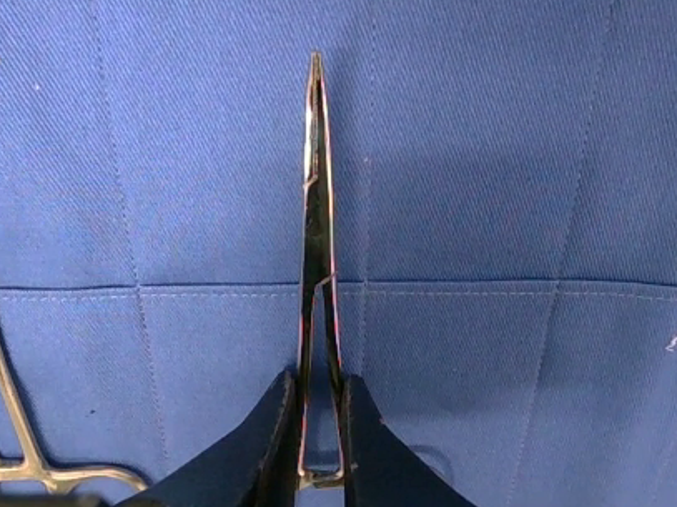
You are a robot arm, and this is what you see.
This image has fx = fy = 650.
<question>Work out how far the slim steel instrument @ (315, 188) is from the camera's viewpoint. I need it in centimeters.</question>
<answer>about 12.8 centimeters</answer>
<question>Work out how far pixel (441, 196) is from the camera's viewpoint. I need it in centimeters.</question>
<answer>about 13.0 centimeters</answer>
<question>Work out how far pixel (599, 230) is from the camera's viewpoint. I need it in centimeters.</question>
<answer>about 13.5 centimeters</answer>
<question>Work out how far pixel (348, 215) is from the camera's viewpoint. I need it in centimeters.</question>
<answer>about 13.1 centimeters</answer>
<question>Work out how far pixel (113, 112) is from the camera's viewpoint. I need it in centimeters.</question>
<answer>about 12.0 centimeters</answer>
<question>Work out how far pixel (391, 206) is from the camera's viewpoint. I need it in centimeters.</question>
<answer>about 13.0 centimeters</answer>
